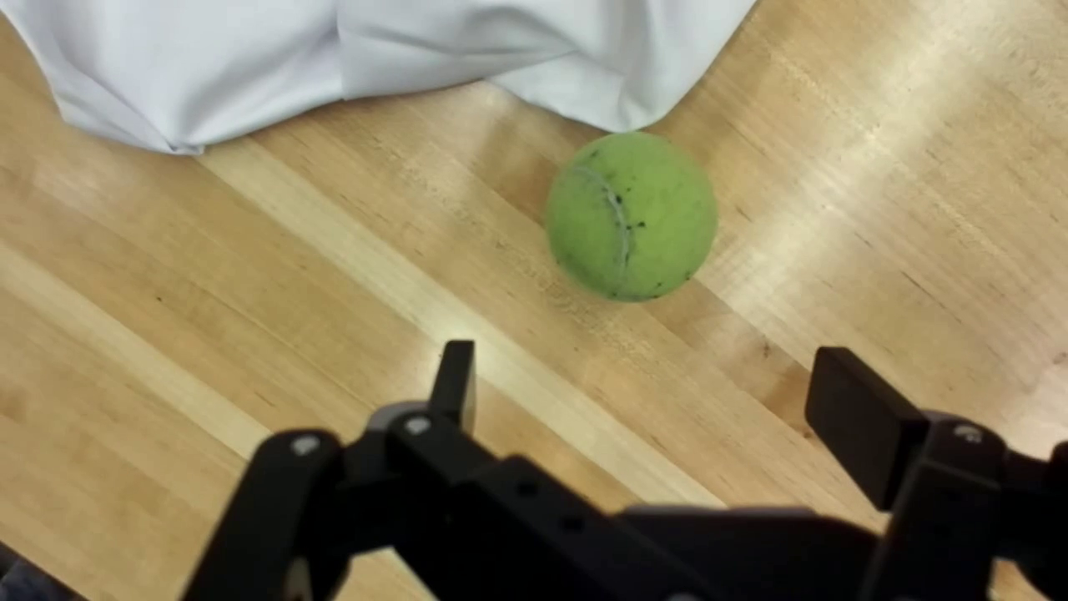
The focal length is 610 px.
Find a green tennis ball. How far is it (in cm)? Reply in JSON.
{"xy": [632, 218], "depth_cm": 20.2}
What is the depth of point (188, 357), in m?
0.327
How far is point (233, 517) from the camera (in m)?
0.088
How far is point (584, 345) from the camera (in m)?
0.294
